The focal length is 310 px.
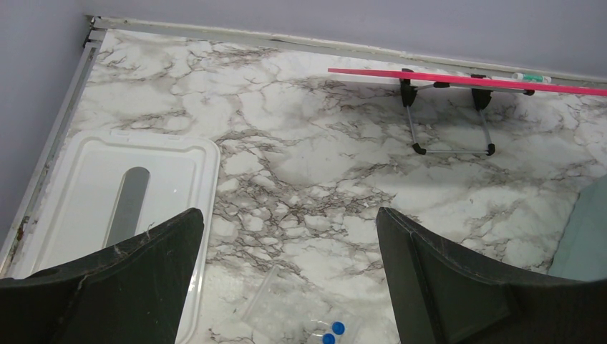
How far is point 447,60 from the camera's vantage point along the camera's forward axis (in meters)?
0.642

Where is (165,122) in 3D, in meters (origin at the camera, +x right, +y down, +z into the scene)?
(-0.224, -0.084, 0.491)

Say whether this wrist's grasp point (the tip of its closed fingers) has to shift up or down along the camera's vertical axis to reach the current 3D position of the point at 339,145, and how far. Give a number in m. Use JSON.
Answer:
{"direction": "up", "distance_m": 0.070}

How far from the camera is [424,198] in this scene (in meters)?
0.502

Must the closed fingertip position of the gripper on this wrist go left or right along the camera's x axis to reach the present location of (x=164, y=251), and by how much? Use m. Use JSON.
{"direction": "left", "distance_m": 0.041}

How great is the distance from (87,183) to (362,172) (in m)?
0.401

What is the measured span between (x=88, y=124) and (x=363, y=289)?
0.479 metres

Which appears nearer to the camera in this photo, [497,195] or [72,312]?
[72,312]

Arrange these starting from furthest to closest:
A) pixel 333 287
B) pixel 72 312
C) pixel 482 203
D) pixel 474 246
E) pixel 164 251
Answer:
pixel 482 203, pixel 474 246, pixel 333 287, pixel 164 251, pixel 72 312

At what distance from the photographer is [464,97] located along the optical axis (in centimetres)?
60.6

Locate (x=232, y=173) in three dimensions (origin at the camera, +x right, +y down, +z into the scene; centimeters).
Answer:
(-11.3, -0.3, 47.2)

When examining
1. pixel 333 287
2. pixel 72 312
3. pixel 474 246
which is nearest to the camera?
pixel 72 312

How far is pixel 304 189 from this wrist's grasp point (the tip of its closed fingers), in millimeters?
330

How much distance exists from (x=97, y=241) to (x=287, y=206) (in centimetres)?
25.2

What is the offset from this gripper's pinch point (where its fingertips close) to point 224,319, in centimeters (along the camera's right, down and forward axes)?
(-9.7, 16.4, 24.2)

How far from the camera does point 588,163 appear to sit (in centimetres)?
58.3

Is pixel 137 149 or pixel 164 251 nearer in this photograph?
pixel 164 251

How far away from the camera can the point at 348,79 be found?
1.909 feet

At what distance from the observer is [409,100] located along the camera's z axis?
0.567 metres

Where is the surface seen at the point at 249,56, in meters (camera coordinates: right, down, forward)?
(-0.105, -0.219, 0.571)

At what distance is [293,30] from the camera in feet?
1.964

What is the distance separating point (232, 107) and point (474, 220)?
1.442 feet

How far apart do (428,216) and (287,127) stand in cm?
27.0

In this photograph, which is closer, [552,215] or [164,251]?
[164,251]

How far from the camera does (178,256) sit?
119mm

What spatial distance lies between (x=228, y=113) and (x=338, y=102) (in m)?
0.194

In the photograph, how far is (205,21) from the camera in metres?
0.580
